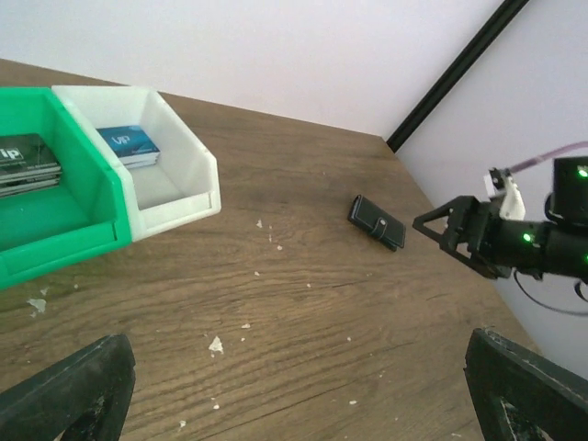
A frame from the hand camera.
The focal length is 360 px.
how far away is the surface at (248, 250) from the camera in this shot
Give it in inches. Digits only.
18.6

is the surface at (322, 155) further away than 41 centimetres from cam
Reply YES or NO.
YES

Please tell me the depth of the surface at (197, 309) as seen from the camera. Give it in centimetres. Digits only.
38.4

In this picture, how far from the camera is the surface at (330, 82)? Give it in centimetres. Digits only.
74.5

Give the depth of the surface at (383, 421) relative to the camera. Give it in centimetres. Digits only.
40.7

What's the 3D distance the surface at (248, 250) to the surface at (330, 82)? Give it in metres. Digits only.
0.446

